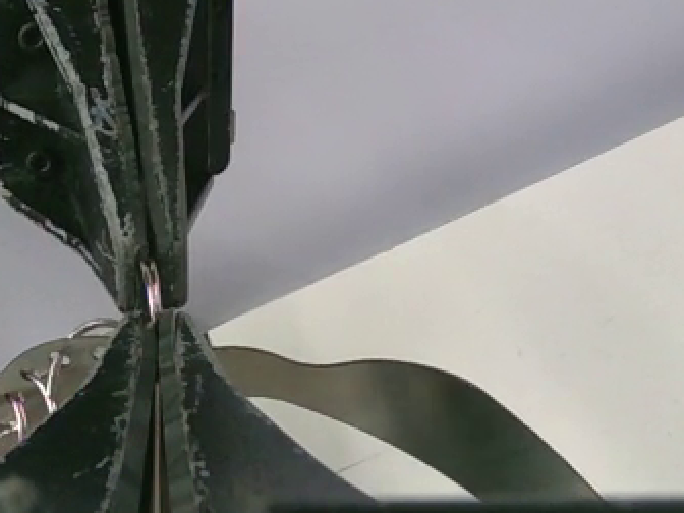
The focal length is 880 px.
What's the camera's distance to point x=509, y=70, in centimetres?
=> 82.2 centimetres
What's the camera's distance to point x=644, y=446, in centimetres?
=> 60.4 centimetres
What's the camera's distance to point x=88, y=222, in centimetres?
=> 17.0 centimetres
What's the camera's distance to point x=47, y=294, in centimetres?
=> 83.2 centimetres
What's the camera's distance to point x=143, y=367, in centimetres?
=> 11.3 centimetres
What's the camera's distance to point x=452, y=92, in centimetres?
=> 81.7 centimetres
